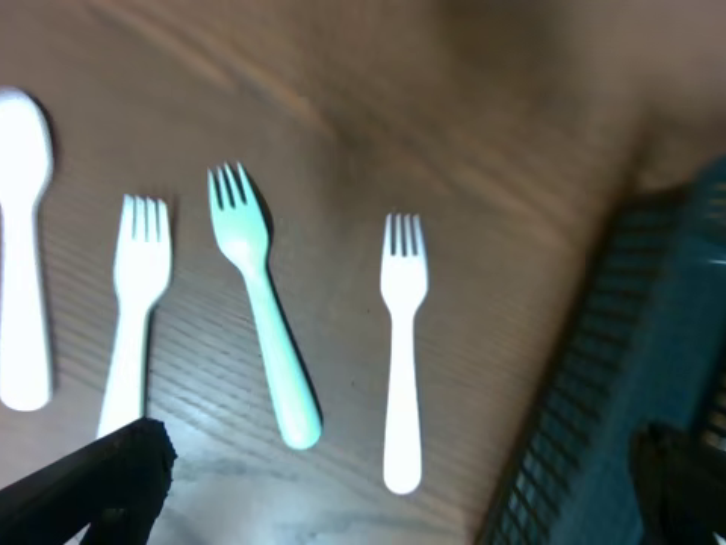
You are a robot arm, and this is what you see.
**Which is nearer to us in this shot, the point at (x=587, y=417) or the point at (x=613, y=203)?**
point at (x=587, y=417)

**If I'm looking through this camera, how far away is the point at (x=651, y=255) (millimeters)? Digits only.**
225

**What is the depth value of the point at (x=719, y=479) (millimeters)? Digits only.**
66

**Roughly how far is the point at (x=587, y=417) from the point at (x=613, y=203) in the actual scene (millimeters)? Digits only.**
134

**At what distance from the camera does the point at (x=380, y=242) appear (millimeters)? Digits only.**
277

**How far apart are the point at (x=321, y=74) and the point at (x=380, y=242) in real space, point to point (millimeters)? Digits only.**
97

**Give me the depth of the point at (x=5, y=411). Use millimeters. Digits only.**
265

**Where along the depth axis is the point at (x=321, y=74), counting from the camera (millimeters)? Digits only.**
270

